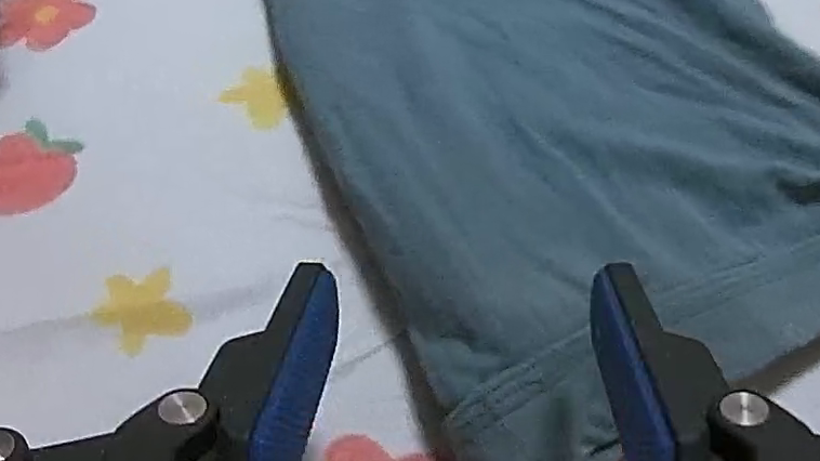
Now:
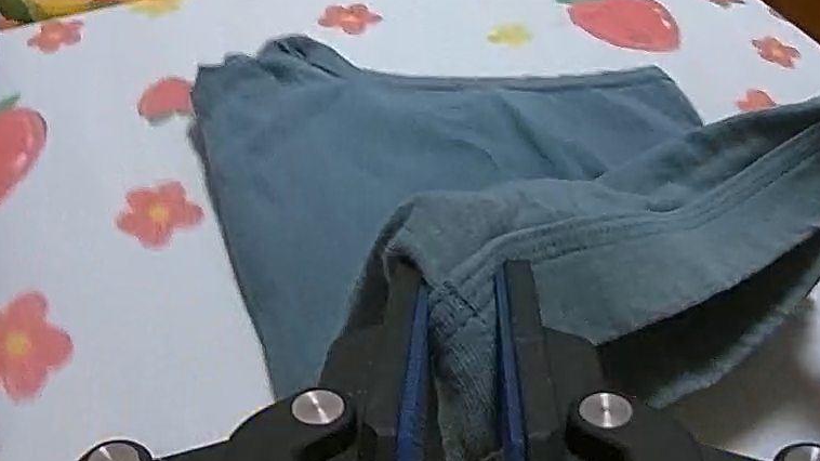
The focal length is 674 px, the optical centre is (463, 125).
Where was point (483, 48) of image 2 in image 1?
out of view
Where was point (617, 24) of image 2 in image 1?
out of view
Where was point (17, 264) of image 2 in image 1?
out of view
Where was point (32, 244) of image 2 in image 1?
out of view
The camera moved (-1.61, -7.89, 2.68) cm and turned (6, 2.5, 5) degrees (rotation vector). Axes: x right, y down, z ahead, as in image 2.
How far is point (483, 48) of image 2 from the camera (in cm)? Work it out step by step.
Same point in image 1: out of view, so can't triangulate
Depth by eye ≈ 35.3 cm
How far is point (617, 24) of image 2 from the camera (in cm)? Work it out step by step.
Same point in image 1: out of view, so can't triangulate
Depth by eye ≈ 39.4 cm
